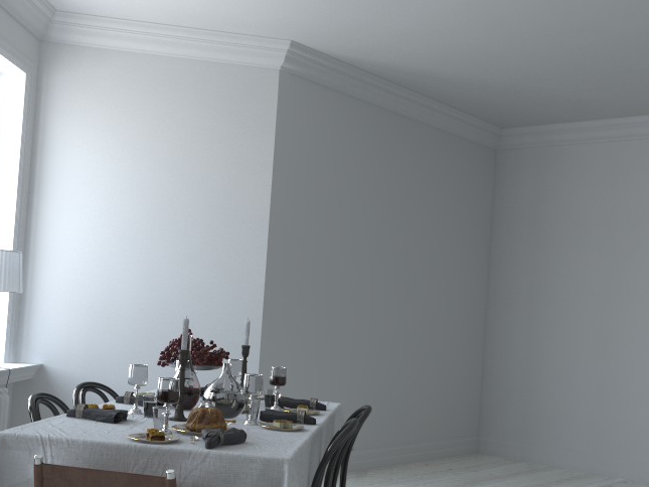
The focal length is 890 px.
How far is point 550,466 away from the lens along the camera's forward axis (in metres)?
8.65

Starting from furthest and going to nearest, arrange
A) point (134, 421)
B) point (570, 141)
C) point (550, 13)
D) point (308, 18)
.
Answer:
1. point (570, 141)
2. point (308, 18)
3. point (550, 13)
4. point (134, 421)

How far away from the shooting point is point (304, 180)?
706 centimetres

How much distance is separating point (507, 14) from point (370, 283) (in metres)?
2.72

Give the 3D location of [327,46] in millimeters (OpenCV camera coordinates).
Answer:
(20, -1485, 6832)

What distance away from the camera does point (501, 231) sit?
9313mm

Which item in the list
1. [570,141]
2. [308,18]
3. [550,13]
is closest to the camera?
[550,13]

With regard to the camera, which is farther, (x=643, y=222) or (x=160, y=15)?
(x=643, y=222)

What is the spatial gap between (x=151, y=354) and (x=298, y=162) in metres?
1.87

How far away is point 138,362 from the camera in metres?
6.46

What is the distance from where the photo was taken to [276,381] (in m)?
4.33

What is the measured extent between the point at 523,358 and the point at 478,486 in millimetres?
2045

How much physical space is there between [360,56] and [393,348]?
2.62 m

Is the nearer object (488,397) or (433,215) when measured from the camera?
(433,215)

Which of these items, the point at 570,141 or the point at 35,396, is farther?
the point at 570,141

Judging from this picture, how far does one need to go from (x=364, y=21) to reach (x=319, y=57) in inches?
33.8

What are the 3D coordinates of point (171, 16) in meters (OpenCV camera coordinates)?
(-1.08, -1.60, 6.34)

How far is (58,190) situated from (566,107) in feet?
15.0

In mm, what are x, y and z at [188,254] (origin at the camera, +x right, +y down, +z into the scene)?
(-1009, 79, 6599)

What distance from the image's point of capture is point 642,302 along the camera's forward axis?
328 inches

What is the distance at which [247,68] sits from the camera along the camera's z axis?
678cm

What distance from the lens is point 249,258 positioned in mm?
6698

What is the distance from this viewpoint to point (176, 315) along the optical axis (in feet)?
21.5
